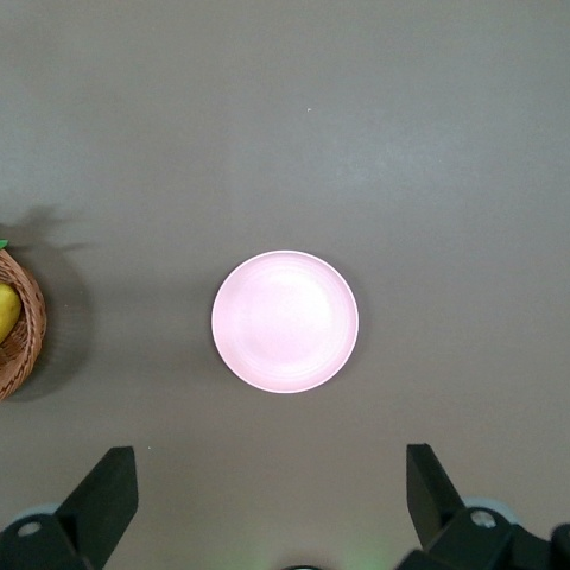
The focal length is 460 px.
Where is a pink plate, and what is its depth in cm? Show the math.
Location: (284, 311)
Edges: (211, 321), (358, 321)
Span in the image = 358 − 211 = 147 px
Actual span ≈ 19.7 cm
Depth = focal length × actual span / span in the image = 460 × 19.7 / 147 = 61.6 cm
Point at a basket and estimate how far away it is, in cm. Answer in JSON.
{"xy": [7, 367], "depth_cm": 62.1}
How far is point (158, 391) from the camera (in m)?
0.66
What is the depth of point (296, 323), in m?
0.64
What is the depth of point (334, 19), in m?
0.58
